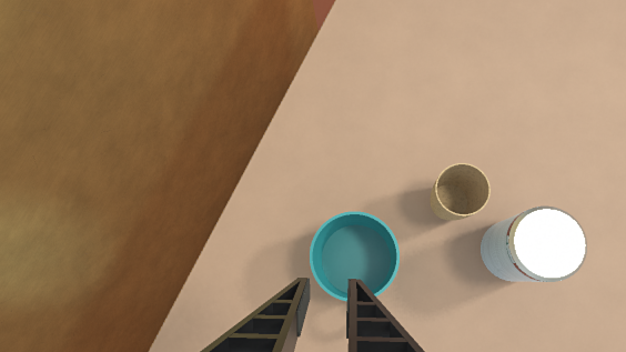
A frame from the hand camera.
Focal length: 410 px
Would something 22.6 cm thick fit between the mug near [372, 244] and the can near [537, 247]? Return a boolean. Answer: false
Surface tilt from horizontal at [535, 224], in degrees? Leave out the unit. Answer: 0
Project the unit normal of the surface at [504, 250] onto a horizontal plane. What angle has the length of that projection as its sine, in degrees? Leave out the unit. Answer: 89
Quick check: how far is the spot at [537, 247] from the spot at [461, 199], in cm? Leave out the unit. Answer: 13.0
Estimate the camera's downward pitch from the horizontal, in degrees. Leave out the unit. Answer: 74
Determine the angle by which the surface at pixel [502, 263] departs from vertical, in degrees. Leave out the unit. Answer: 0
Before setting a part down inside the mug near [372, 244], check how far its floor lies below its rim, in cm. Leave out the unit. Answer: 7.5
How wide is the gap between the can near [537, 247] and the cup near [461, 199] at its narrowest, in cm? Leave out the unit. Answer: 2.9
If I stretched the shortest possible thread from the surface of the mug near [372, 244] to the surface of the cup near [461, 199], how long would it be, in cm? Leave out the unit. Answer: 5.9
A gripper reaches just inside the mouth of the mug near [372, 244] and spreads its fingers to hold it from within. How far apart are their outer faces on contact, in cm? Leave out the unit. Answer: 9.0
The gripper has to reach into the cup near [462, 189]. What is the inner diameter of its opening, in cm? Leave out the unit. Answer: 5.5
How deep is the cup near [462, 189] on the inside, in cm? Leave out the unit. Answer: 7.3
